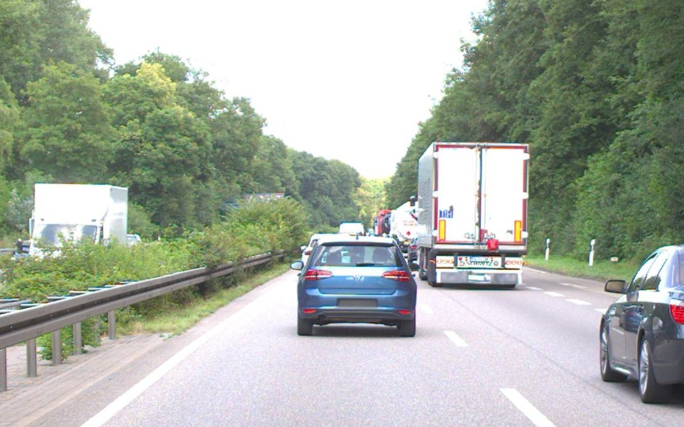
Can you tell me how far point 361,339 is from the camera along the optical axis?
2920 cm

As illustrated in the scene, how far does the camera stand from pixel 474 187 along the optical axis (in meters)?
56.4

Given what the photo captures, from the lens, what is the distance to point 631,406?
61.2 feet

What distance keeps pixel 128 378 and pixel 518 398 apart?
14.0 ft

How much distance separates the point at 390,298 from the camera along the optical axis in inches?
1145

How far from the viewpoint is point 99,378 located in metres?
21.5

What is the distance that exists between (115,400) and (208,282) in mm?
22418

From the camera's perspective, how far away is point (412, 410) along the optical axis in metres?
18.1

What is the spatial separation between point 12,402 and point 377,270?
10.8 metres

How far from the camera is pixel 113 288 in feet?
93.8

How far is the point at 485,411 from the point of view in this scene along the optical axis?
712 inches

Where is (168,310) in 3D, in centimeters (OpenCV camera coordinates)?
(-279, 155, 3391)

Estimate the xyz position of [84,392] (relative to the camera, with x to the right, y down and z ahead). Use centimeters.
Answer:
(-239, 165, 1964)

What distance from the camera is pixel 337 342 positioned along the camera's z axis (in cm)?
2838

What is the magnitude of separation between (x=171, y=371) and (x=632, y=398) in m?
5.32

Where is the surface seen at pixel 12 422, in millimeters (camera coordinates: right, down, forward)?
(-2628, 1662, 16840)

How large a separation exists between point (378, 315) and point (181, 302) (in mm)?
7041
